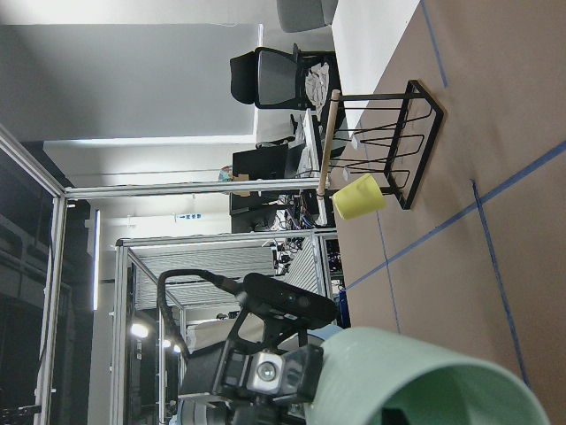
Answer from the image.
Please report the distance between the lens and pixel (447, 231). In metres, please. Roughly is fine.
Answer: about 0.7m
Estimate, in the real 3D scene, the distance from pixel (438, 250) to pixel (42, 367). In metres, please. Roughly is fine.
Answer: about 1.1m
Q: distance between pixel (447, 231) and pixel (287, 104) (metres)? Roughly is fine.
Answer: about 2.9m
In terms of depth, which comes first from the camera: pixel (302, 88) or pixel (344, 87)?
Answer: pixel (344, 87)
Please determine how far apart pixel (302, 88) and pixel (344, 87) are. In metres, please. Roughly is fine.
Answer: about 1.9m
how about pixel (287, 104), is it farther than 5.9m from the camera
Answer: no
